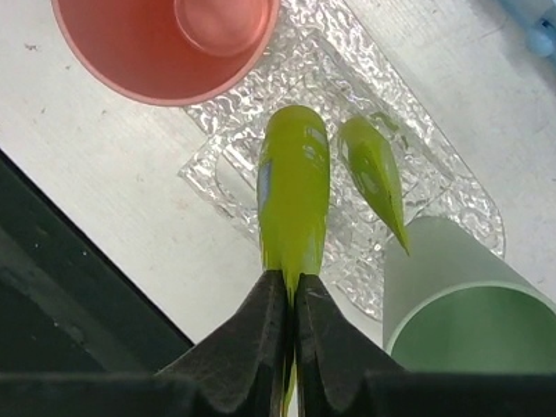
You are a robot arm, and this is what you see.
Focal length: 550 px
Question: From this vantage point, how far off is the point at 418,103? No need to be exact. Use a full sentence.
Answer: The depth at the point at 418,103 is 34 centimetres.

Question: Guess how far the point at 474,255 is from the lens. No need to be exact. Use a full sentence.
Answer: Looking through the camera, the point at 474,255 is about 26 centimetres away.

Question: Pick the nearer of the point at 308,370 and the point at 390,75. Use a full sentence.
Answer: Of the point at 308,370 and the point at 390,75, the one in front from the camera's view is the point at 308,370.

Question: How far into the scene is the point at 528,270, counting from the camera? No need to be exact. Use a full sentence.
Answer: From where the picture was taken, the point at 528,270 is about 37 centimetres away.

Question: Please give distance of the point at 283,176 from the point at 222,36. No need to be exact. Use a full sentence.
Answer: The direct distance between the point at 283,176 and the point at 222,36 works out to 18 centimetres.

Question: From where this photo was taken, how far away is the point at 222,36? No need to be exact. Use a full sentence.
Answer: The point at 222,36 appears at a camera distance of 33 centimetres.

